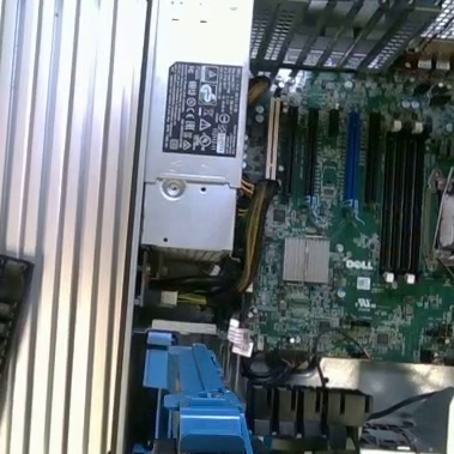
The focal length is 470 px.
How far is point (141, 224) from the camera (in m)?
0.318
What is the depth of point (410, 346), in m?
0.456
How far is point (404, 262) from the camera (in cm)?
45.5
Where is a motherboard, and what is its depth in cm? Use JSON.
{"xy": [389, 236], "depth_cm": 45.7}
